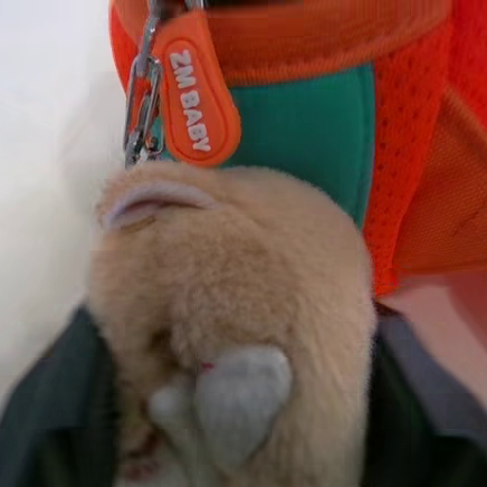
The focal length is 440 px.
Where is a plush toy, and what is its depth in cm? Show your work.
Pixel: (230, 336)
Edges: (111, 348), (370, 348)
Span in the image = 370 − 111 = 259 px
Physical span ≈ 4.2 cm
Distance from the camera = focal length × physical span ÷ span in the image = 440 × 4.2 ÷ 259 = 7.1 cm
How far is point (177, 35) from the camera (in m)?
0.081
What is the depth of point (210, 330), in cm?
6.8
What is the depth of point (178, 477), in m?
0.076
